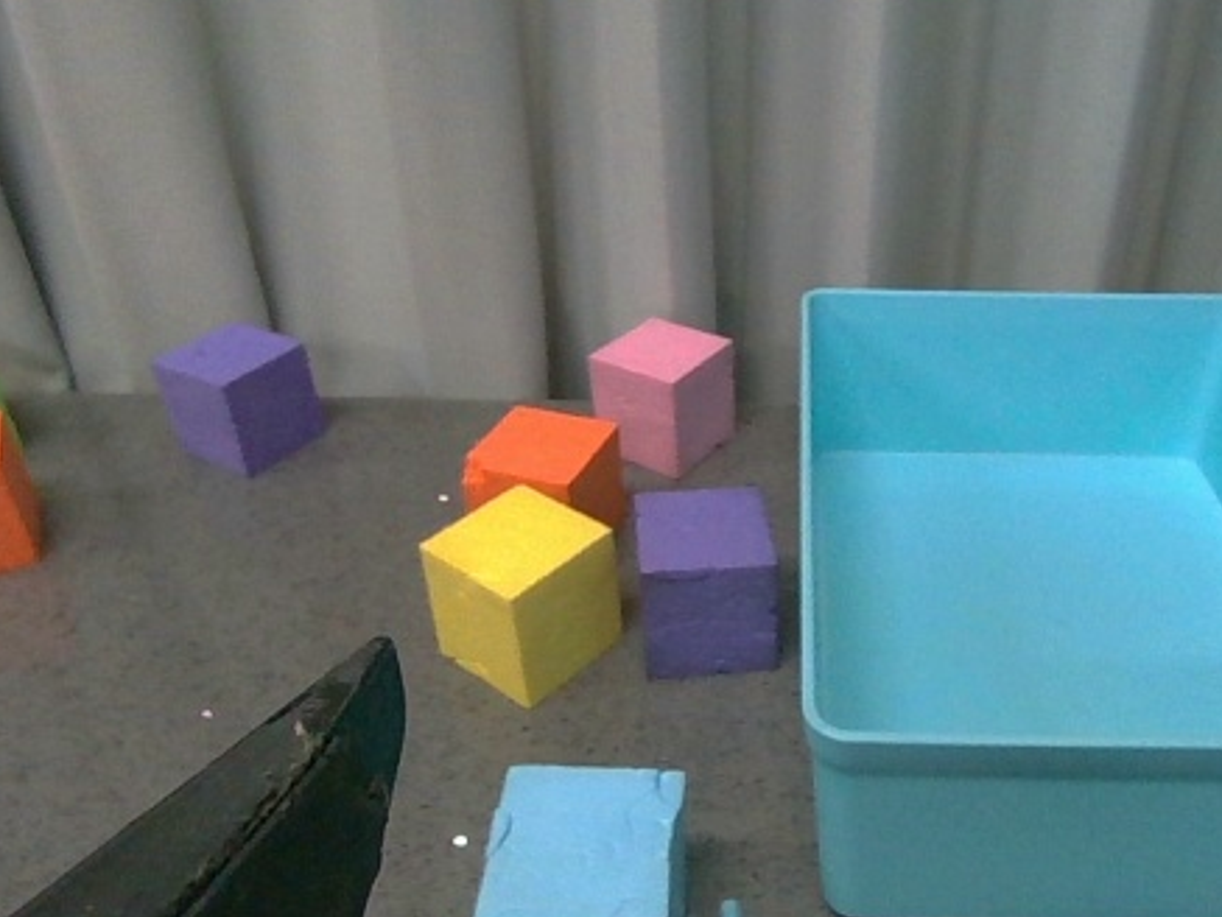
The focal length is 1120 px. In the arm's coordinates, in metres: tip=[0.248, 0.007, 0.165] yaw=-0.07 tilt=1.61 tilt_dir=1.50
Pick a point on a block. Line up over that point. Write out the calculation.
Block: pixel (583, 887)
Spot straight below the gripper: below the image
Gap right in the image ≈ -0.065 m
Gap up in the image ≈ 0.155 m
Image right, in the arm's axes = (cos(yaw), sin(yaw)) = (cos(-0.07), sin(-0.07)) = (0.998, -0.070)
Image up, in the arm's axes = (-sin(yaw), cos(yaw)) = (0.070, 0.998)
Move = gap right · image right + gap up · image up = -0.065 · (0.998, -0.070) + 0.155 · (0.070, 0.998) = (-0.054, 0.159) m
Target = tip + move = (0.248, 0.007) + (-0.054, 0.159) = (0.194, 0.166) m
Distance to move = √((-0.054)² + 0.159²) = 0.168 m
Lined up to begin with (within 0.02 m)? 0.168 ≥ 0.02, so no
